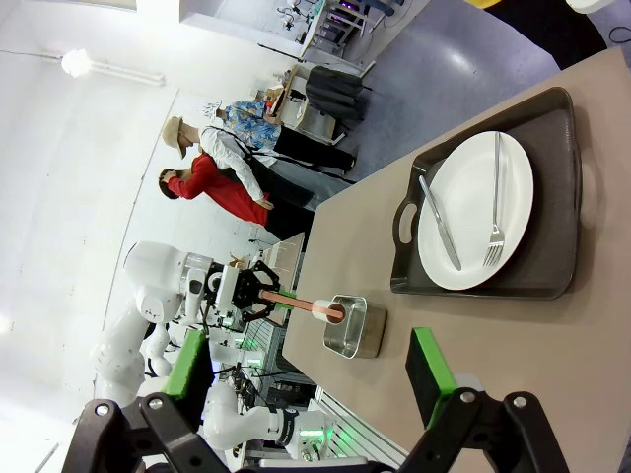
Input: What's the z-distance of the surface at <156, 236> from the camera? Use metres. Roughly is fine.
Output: 4.20 metres
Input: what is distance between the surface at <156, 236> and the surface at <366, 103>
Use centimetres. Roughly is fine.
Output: 304 centimetres
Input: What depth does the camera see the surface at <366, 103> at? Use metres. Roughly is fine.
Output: 3.98 metres
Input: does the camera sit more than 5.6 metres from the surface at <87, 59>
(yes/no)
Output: no
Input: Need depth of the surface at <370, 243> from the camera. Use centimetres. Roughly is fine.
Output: 88 centimetres
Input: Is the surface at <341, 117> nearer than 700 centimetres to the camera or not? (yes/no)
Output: yes
